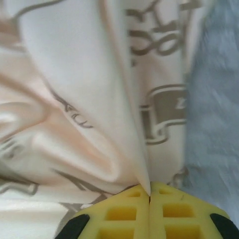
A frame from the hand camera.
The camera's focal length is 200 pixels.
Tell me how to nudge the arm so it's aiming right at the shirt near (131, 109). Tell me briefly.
Adjust 0.8 centimeters to the left and 3.8 centimeters up.

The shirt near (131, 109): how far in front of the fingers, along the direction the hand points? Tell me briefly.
1.4 centimeters or so.

